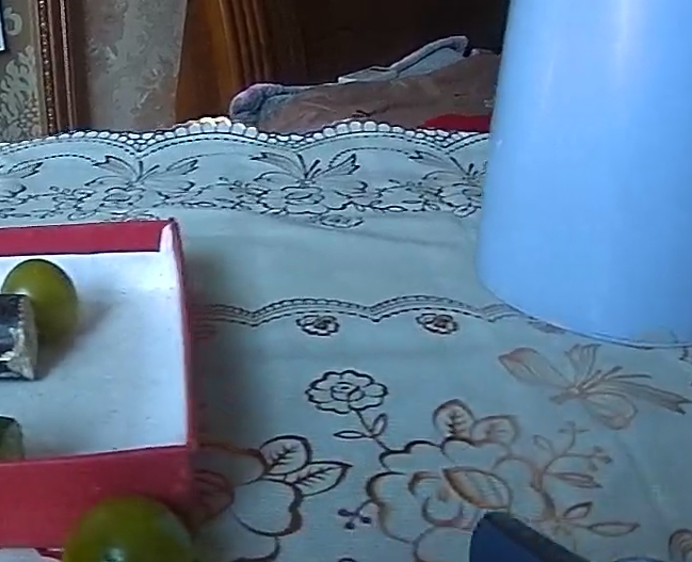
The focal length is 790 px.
Question: What is the true 3D distance from the small green fruit at (124, 559) to the pale blue kettle at (647, 96)? Use a full sentence.
Answer: The pale blue kettle at (647, 96) lies at a distance from the small green fruit at (124, 559) of about 10.9 inches.

Question: What's the front-to-back distance from the small green fruit at (124, 559) to the surface at (310, 93), relative to the camera? Use a full sentence.
Answer: The range offset of the surface at (310, 93) beyond the small green fruit at (124, 559) is 41.8 inches.

Question: Where along the depth axis is the surface at (114, 470), counting from the camera? Use a full sentence.
Answer: The estimated depth of the surface at (114, 470) from the camera is 7.7 inches.

Question: I'd like to know the distance between the surface at (310, 93) and the surface at (239, 386). Use a full sentence.
Answer: The real-world distance between the surface at (310, 93) and the surface at (239, 386) is approximately 39.3 inches.

Question: Work out how far the surface at (164, 227) is from the camera's viewpoint. Use a full sentence.
Answer: The z-distance from the camera to the surface at (164, 227) is 14.3 inches.

Question: Need depth of the pale blue kettle at (647, 96) from the camera. Use a full sentence.
Answer: The pale blue kettle at (647, 96) lies at roughly 12.7 inches from the camera.

